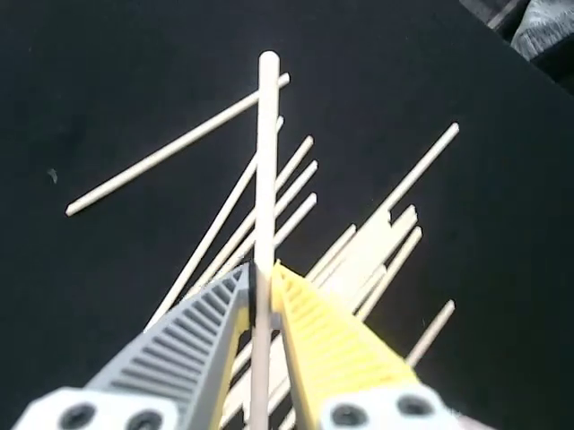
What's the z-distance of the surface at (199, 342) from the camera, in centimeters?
9.6 centimeters.
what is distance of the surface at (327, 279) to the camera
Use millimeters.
300 millimeters.
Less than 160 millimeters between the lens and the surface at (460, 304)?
Nope.
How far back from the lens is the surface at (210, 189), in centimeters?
30.8 centimeters.
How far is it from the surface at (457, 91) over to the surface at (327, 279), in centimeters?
19.0 centimeters.
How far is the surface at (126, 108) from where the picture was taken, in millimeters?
311 millimeters.
